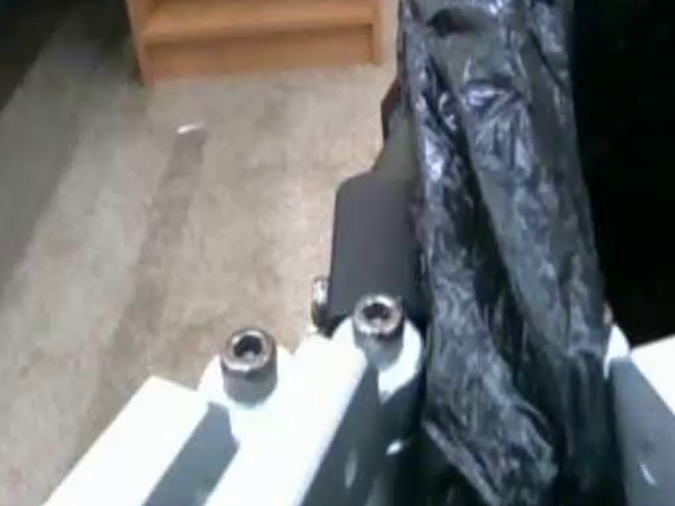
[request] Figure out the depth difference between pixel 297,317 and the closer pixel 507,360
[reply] 0.659 meters.
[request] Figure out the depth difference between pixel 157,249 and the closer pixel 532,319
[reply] 0.757 meters.
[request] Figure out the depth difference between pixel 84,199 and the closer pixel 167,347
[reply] 0.184 meters.
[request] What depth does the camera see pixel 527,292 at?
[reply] 0.089 meters.
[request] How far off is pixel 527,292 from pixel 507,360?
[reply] 0.008 meters.
